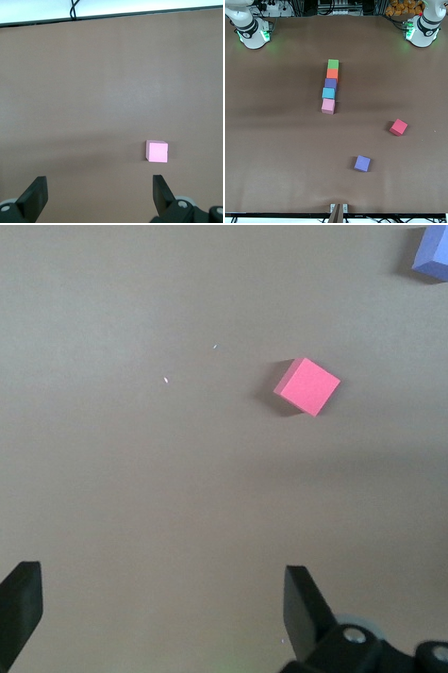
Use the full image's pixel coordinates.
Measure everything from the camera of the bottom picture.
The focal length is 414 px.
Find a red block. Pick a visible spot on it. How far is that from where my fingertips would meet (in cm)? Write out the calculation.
Where the fingertips would meet: pixel (163, 586), depth ≈ 16.4 cm
Red block: pixel (306, 386), depth ≈ 56.4 cm
Forward = object depth − fingertip depth = 56.4 − 16.4 = 40.0 cm
Right of the fingertips ≈ 17.1 cm
Down from the fingertips ≈ -12.3 cm
Distance = √(forward² + right² + down²) = √(40.0² + 17.1² + (-12.3)²) = 45.2 cm
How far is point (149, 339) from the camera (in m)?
0.622
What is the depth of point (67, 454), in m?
0.654
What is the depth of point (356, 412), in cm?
63.1
